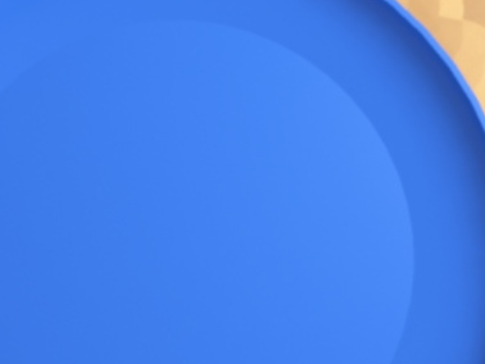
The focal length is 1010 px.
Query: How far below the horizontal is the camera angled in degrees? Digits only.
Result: 80
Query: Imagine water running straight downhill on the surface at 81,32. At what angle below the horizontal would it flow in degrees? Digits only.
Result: 12
